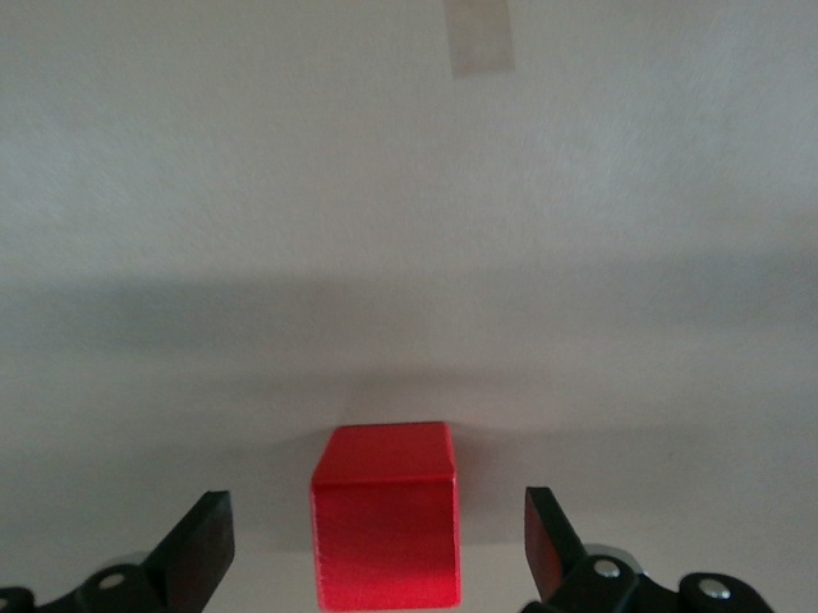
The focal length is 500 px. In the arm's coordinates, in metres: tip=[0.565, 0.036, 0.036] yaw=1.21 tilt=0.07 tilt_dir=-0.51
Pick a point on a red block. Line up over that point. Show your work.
Red block: pixel (385, 514)
Spot straight below the gripper: (381, 499)
Error right in the picture ≈ 0.001 m
Error up in the picture ≈ -0.003 m
Picture right, in the arm's axes = (cos(yaw), sin(yaw)) = (cos(1.21), sin(1.21)) = (0.353, 0.936)
Picture up, in the arm's axes = (-sin(yaw), cos(yaw)) = (-0.936, 0.353)
Move = error right × picture right + error up × picture up = 0.001 × (0.353, 0.936) + (-0.003) × (-0.936, 0.353) = (0.003, 0.000) m
Target = tip + move = (0.565, 0.036) + (0.003, 0.000) = (0.568, 0.036) m
Length of the move = √(0.003² + 0.000²) = 0.003 m
Lined up before moving (within 0.02 m)? 0.003 < 0.02, so yes
